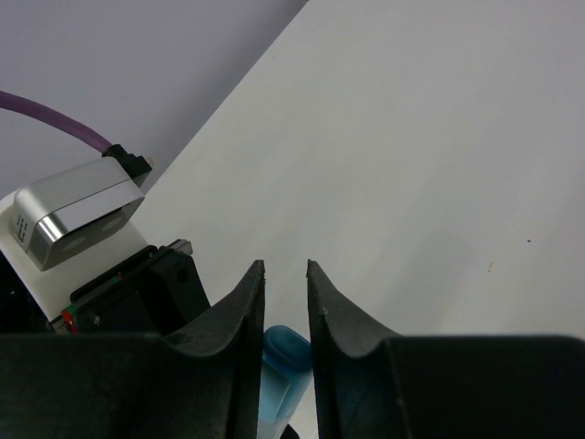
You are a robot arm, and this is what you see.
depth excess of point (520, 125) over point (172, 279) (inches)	9.5
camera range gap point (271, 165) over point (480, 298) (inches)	7.7
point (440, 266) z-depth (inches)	15.0
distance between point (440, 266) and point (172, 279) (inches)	11.6
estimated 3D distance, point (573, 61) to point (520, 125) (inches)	4.3
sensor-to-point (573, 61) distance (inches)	17.1
